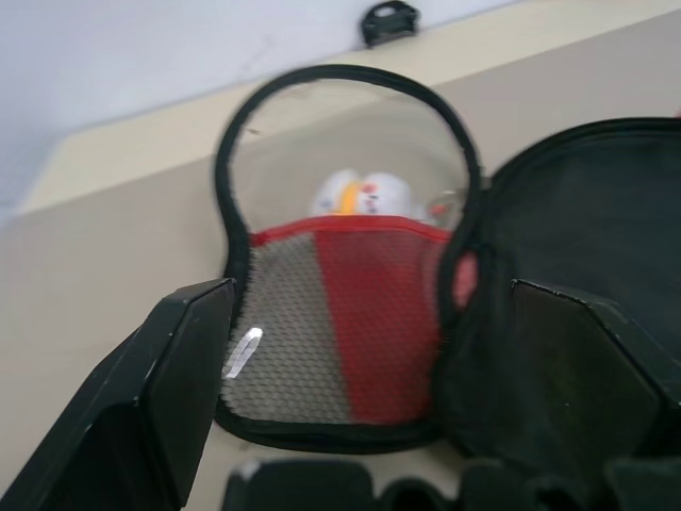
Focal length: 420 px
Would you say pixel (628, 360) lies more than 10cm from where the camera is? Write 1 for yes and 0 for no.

0

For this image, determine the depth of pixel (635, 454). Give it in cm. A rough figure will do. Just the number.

6

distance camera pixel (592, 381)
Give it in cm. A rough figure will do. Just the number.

7

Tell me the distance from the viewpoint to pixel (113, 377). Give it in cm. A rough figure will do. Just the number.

6

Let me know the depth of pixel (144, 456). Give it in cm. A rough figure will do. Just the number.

6

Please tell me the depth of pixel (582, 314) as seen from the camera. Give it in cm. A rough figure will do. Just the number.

8

